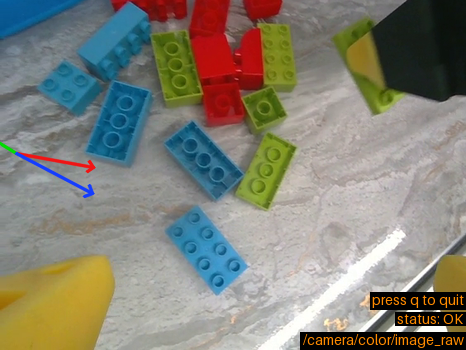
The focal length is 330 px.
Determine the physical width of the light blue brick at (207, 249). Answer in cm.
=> 3.1 centimetres.
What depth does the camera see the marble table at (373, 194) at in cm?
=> 31.1 centimetres.
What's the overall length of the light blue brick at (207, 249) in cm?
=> 6.3 centimetres.
